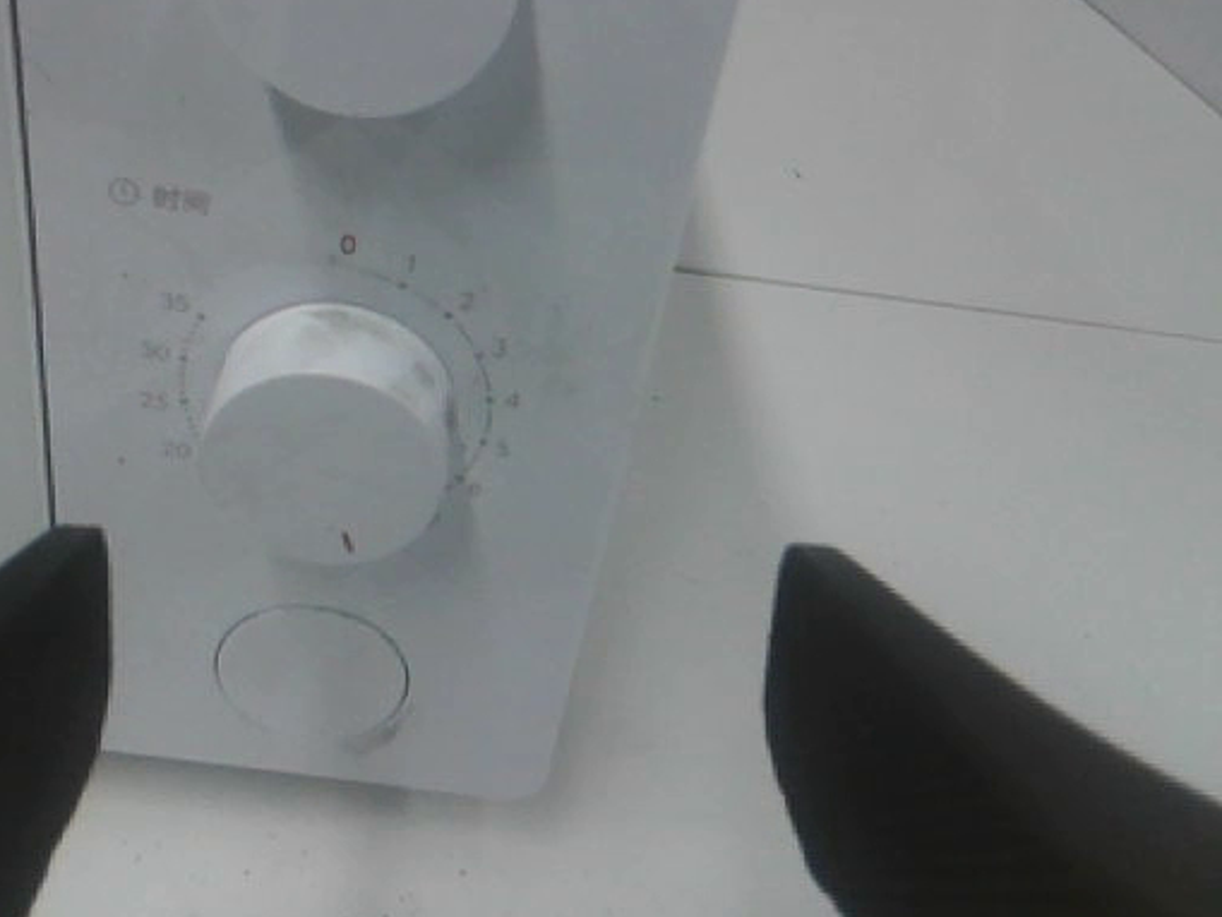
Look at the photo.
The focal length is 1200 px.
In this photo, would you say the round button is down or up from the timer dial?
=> down
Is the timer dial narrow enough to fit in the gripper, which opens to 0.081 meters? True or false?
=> true
